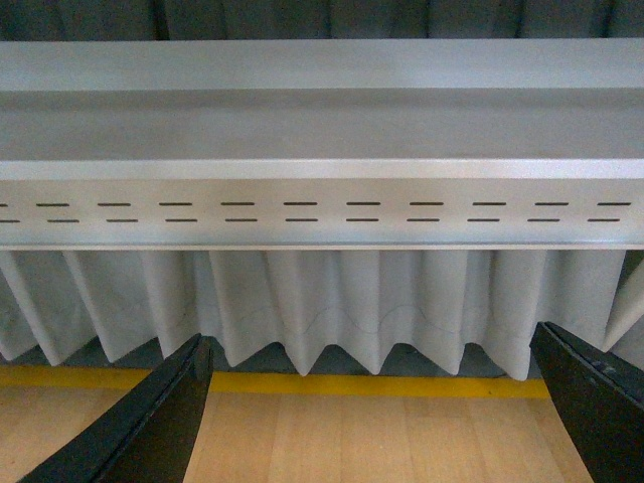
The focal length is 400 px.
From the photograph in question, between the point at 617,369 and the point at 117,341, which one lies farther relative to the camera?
the point at 117,341

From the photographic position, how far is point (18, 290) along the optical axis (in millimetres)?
767

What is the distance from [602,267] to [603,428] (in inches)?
28.38

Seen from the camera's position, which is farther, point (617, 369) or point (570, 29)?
point (570, 29)

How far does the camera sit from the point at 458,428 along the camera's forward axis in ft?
2.329

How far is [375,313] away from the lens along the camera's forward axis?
2.468 feet

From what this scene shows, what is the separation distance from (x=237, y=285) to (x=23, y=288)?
42.5cm

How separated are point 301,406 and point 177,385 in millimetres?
714

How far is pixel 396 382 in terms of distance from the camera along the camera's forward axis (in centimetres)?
76.9

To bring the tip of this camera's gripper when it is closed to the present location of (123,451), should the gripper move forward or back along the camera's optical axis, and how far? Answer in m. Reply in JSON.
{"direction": "back", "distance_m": 0.036}

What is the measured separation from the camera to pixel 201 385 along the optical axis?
0.093 m

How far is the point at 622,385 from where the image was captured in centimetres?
7.3

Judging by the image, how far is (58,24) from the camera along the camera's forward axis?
551mm

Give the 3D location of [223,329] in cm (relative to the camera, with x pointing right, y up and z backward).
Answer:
(-18.6, -15.8, -75.8)

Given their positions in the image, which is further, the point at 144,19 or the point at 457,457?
the point at 457,457

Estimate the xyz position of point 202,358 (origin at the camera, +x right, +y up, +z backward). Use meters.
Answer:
(-0.028, -0.026, -0.094)

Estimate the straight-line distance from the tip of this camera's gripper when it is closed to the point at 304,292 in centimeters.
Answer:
62.6

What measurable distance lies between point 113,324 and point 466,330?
682mm

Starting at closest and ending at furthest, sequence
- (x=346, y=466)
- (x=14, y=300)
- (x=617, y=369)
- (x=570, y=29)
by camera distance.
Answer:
(x=617, y=369)
(x=570, y=29)
(x=346, y=466)
(x=14, y=300)

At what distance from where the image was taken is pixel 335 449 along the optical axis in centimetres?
68.7

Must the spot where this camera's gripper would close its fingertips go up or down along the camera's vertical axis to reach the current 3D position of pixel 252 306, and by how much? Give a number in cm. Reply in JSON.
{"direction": "down", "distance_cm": 9.4}

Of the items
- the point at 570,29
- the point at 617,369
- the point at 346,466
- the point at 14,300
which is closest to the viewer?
the point at 617,369

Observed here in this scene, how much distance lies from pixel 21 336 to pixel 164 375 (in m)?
0.882

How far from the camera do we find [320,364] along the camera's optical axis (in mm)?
802

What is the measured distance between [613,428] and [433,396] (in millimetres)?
735

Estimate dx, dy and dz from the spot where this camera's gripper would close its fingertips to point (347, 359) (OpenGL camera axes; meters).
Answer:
(0.043, -0.205, -0.704)

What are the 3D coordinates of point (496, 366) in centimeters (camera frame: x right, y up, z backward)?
(34.5, -23.8, -78.8)
